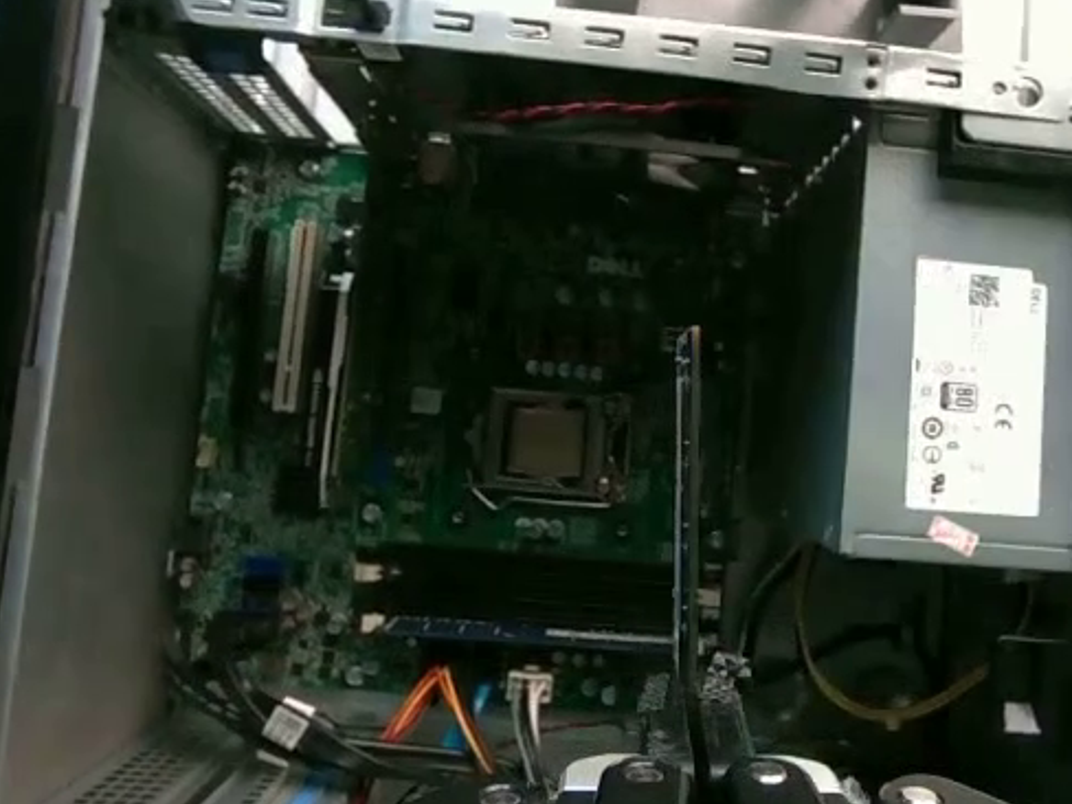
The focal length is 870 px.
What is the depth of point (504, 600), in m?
0.389
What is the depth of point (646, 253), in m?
0.412
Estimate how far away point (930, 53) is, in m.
0.265
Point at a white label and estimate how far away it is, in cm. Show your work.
Pixel: (980, 315)
Edge pixels: (972, 511), (982, 266)
Size in the image = sqrt((982 - 972)**2 + (511 - 266)**2) = 245 px
Physical size ~ 7.7 cm
Depth = focal length * physical size / size in the image = 870 * 7.7 / 245 = 27.3 cm
